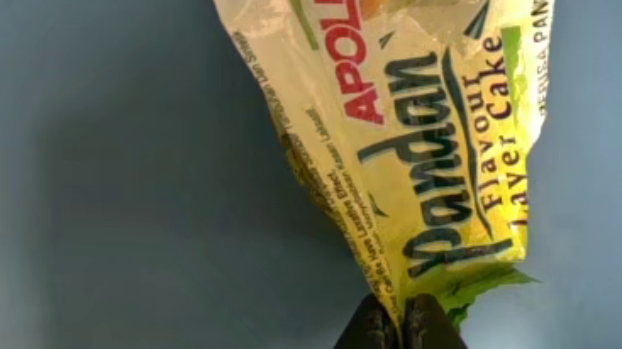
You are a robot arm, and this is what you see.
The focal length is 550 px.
Q1. Camera-to-pixel (527, 295) range?
A1. I'd estimate 11.3 cm.

Q2. Camera-to-pixel (51, 227) range?
A2. I'd estimate 10.4 cm.

Q3. Camera-to-pixel (39, 65) range?
A3. I'd estimate 10.1 cm.

Q4. Camera-to-pixel (321, 253) range?
A4. I'd estimate 11.2 cm.

Q5. Camera-to-pixel (63, 253) range?
A5. I'd estimate 10.5 cm.

Q6. Camera-to-pixel (431, 226) range?
A6. I'd estimate 9.3 cm.

Q7. Please tell me the depth of pixel (560, 226) as seen from the camera.
A7. I'd estimate 10.8 cm.

Q8. Calculate the distance from pixel (51, 227) to pixel (63, 253).
A8. I'd say 0.5 cm.

